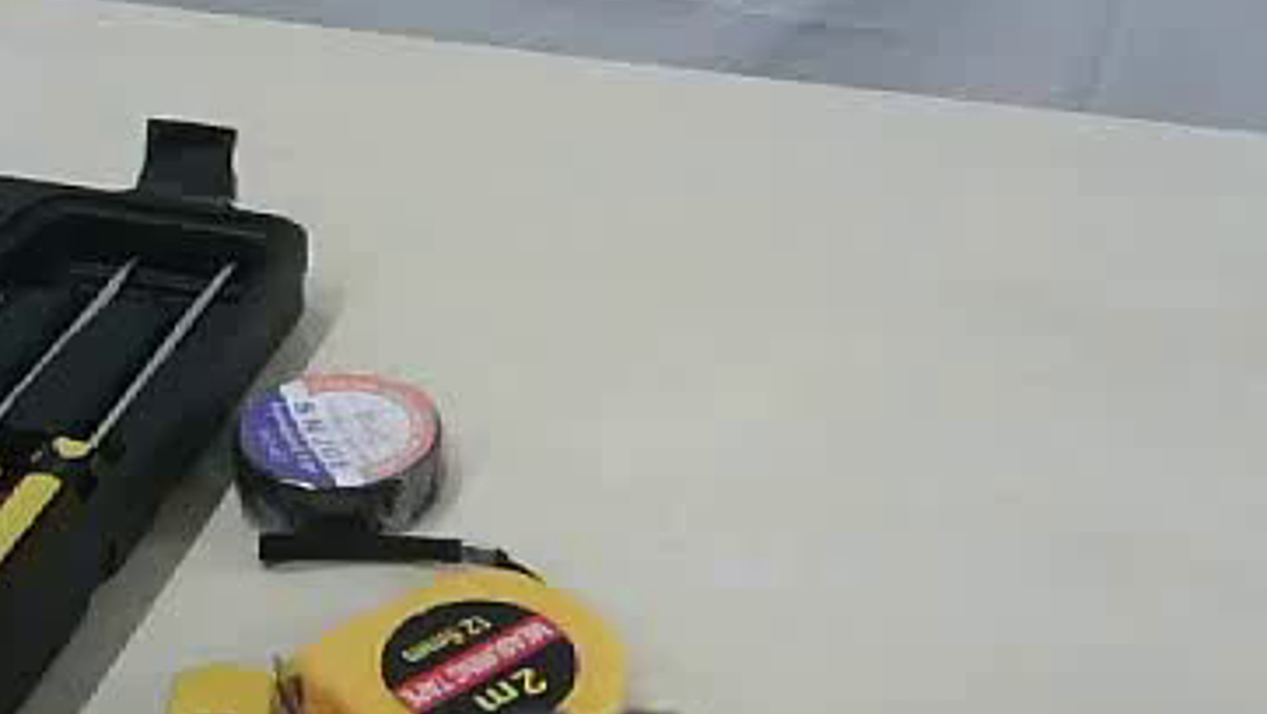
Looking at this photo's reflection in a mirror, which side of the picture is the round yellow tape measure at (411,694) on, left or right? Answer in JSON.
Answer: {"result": "right"}
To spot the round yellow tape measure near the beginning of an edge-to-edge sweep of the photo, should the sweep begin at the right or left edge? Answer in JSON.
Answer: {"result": "left"}
